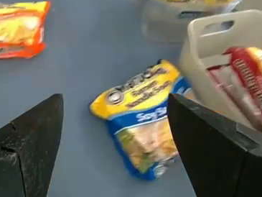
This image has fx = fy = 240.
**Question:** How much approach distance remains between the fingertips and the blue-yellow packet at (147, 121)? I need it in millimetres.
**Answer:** 120 mm.

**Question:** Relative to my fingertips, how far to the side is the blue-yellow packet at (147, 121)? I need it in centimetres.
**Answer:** Right: 4.1 cm.

